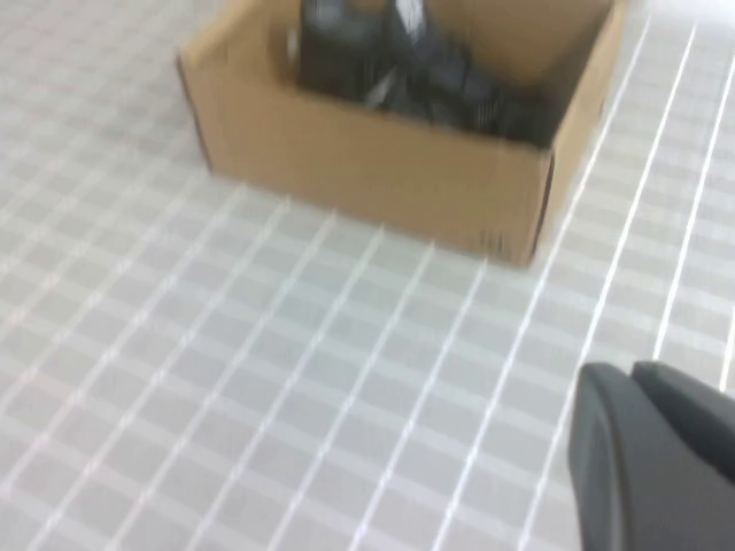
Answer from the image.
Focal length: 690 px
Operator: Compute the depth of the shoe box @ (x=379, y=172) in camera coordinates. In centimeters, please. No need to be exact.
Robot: The camera is 56 centimeters from the shoe box @ (x=379, y=172).
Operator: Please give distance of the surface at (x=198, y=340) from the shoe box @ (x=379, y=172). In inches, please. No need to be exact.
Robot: I'd say 8 inches.
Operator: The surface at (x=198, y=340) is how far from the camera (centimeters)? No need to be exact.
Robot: Close to 55 centimeters.
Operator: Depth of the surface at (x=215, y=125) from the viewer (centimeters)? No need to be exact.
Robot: Roughly 61 centimeters.
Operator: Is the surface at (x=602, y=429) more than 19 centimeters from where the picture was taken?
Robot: no
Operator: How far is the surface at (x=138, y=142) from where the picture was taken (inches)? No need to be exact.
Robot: Somewhere near 28 inches.
